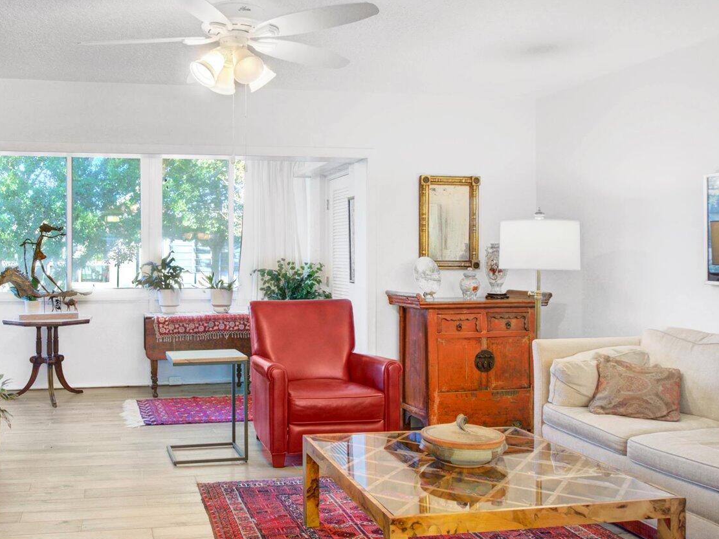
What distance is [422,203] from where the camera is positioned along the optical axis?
5878 mm

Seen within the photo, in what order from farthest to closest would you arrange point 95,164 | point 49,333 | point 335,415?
point 95,164
point 49,333
point 335,415

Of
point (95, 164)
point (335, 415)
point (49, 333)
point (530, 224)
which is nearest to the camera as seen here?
point (335, 415)

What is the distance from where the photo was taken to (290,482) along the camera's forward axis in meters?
3.88

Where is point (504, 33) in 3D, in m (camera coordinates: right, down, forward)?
(0.76, -1.29, 4.27)

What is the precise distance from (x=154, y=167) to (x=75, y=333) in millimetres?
1780

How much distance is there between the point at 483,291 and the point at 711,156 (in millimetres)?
1927

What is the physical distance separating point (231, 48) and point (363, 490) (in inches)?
79.1

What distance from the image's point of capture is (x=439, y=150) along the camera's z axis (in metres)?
5.95

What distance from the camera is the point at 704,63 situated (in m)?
4.55

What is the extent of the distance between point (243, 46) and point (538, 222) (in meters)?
2.39

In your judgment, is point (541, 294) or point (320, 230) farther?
point (320, 230)

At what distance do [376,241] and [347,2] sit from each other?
2.57 m

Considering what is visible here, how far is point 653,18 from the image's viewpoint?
409cm

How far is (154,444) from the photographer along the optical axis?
461 centimetres

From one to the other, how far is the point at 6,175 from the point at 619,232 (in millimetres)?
5231

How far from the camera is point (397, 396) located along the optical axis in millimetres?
4200

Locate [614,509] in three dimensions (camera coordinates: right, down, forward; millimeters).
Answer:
(771, 747, 2460)

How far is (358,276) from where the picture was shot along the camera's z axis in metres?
6.53

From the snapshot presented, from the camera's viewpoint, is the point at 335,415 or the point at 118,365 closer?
the point at 335,415

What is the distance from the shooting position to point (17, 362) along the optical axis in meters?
6.54

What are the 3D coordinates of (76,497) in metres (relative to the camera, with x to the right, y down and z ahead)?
(-1.39, 1.12, 3.50)

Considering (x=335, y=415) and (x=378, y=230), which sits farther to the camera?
(x=378, y=230)
